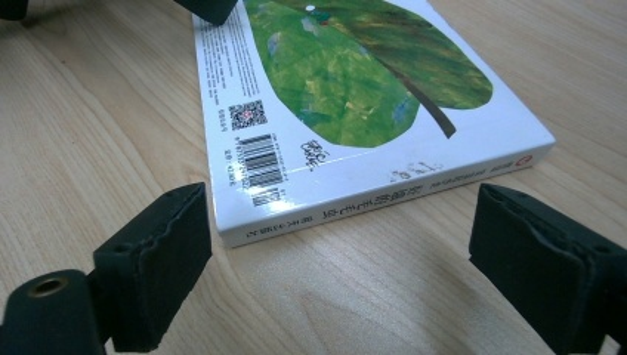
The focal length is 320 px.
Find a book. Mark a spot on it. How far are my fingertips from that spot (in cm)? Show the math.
Where the fingertips would meet: pixel (337, 196), depth ≈ 11.2 cm
Book: pixel (363, 114), depth ≈ 13.2 cm
Forward = object depth - fingertip depth = 13.2 - 11.2 = 2.0 cm
Right of the fingertips ≈ 1.2 cm
Down from the fingertips ≈ -3.2 cm
Straight-line distance = √(forward² + right² + down²) = √(2.0² + 1.2² + (-3.2)²) = 4.0 cm
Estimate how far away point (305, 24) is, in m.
0.168
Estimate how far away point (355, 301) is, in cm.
10.8
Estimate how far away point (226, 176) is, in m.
0.121
